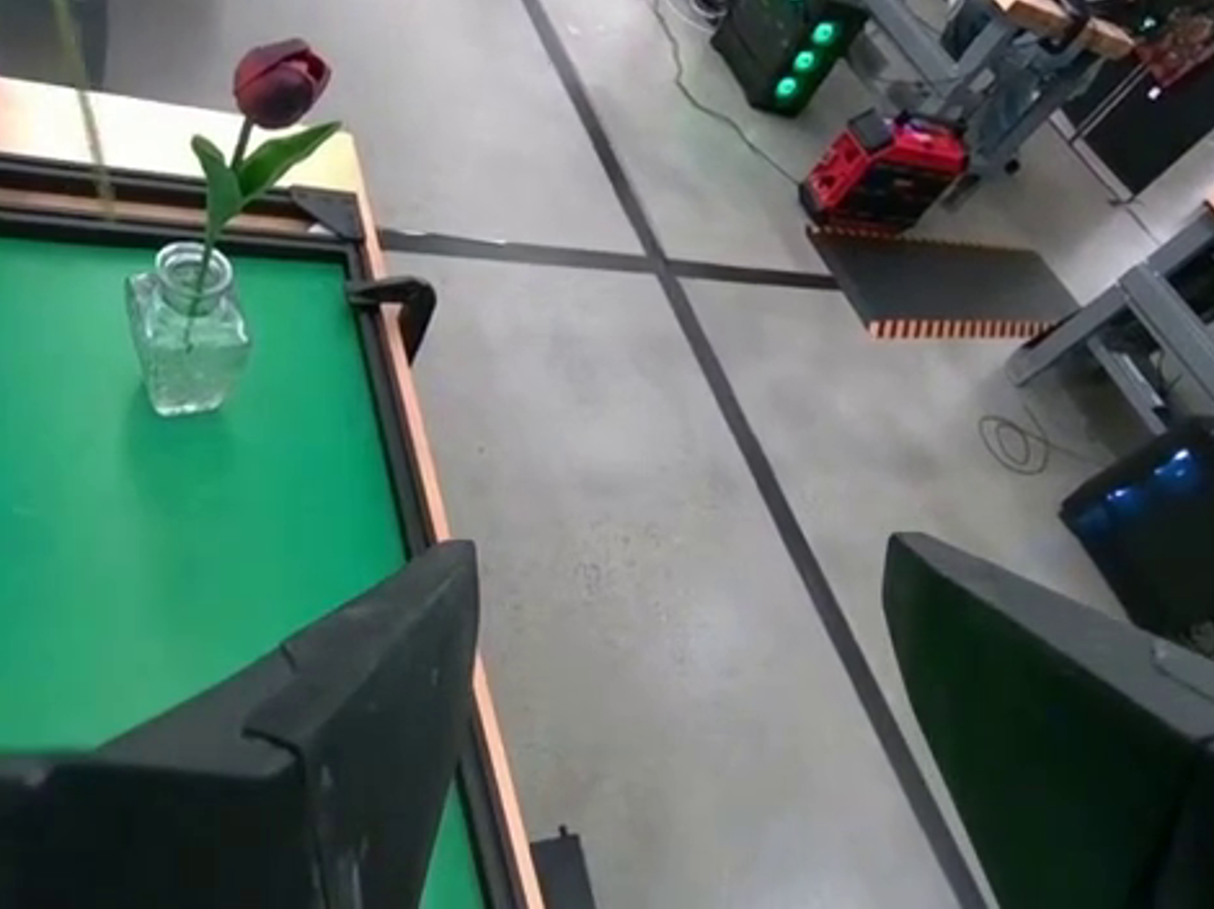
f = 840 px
Would someone who claims the vase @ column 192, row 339 lies left of the image centre be mistaken?
No
To put the vase at the image centre by turning the camera, should the camera turn right or left?
Left
